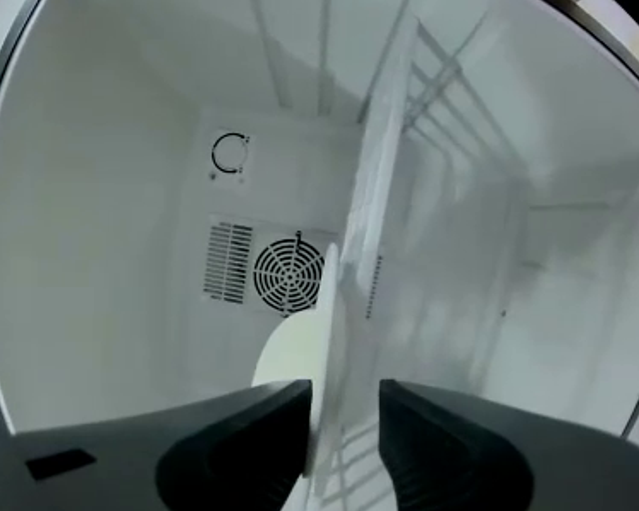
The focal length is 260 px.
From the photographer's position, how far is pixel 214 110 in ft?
0.857

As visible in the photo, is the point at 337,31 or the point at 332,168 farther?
the point at 332,168

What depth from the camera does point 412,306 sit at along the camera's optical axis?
0.971 feet

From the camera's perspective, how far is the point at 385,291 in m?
0.293

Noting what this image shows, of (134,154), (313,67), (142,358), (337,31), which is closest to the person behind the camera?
(337,31)

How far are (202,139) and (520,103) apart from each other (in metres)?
0.304

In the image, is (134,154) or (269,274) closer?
(134,154)

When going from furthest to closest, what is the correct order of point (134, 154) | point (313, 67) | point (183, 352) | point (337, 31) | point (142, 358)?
1. point (183, 352)
2. point (142, 358)
3. point (134, 154)
4. point (313, 67)
5. point (337, 31)

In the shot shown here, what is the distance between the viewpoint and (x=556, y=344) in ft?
0.640

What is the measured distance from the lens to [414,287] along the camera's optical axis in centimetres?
29.4

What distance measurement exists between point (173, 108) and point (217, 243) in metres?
0.151

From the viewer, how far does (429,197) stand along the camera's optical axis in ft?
0.923

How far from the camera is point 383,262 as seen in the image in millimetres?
290

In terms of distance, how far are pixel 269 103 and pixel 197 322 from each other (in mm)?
256

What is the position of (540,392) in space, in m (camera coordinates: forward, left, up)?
(0.195, -0.229, -0.145)

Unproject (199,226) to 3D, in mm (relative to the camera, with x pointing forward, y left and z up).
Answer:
(281, 137, 33)

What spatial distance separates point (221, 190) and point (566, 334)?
0.397 m

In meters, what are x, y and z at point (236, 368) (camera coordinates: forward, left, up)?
(0.300, 0.104, -0.139)

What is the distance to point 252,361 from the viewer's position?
0.981 feet

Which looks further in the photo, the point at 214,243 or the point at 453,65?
the point at 214,243

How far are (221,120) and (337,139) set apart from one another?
0.133 meters

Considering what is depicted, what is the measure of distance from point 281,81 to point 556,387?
38.6 centimetres

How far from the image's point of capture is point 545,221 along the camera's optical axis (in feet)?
0.781
